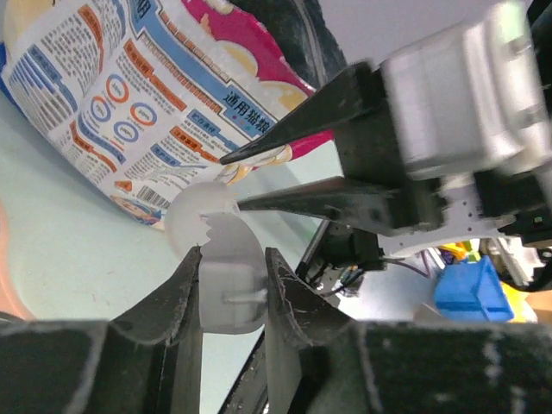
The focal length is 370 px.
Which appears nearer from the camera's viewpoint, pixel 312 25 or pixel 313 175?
pixel 312 25

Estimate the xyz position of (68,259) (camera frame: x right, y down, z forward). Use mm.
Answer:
(-247, 62, 419)

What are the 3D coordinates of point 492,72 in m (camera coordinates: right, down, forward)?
(0.061, -0.039, 0.111)

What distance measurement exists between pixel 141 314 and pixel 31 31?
0.363 metres

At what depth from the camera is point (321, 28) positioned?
31.9cm

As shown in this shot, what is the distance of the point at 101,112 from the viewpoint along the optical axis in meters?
0.327

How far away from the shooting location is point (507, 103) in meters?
0.113

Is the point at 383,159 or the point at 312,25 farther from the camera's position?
the point at 312,25

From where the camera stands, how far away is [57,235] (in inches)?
16.38

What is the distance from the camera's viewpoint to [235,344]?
55.0cm

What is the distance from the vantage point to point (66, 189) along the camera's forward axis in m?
0.436

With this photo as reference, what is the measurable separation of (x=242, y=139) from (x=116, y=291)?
0.262 meters

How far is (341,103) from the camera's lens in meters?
0.171

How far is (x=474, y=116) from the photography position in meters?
0.112

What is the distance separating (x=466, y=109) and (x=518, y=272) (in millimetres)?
1599

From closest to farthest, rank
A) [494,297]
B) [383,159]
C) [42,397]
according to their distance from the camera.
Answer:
[42,397] < [383,159] < [494,297]

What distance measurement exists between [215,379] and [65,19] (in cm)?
36.7
